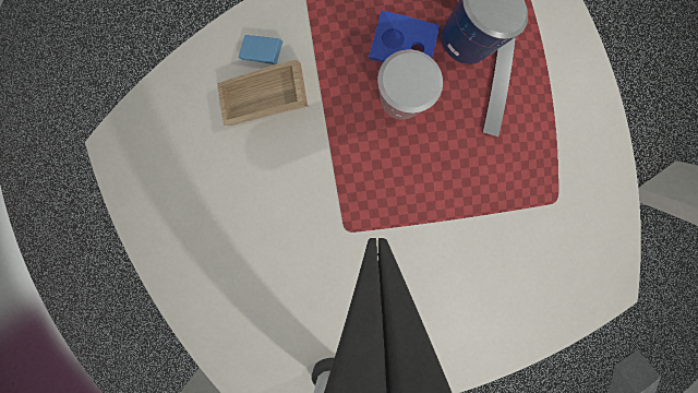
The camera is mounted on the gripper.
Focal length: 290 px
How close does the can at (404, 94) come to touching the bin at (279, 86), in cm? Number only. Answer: 9.3
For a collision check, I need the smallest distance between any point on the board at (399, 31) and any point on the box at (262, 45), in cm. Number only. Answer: 11.9
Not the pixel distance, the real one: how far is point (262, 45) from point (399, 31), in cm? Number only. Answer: 17.7
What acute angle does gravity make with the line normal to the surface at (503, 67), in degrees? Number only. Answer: 0
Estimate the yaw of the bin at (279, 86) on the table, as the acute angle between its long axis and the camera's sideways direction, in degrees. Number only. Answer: 10
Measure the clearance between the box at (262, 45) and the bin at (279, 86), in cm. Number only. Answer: 0.6
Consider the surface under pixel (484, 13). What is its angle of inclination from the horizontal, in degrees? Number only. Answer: 0
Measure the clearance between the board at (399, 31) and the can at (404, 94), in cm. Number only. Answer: 1.3
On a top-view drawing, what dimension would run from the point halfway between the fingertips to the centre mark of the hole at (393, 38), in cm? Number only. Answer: 16.1
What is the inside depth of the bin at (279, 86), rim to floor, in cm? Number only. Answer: 1.6
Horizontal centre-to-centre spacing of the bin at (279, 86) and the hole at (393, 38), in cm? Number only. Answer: 18.3
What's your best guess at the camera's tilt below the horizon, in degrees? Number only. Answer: 75
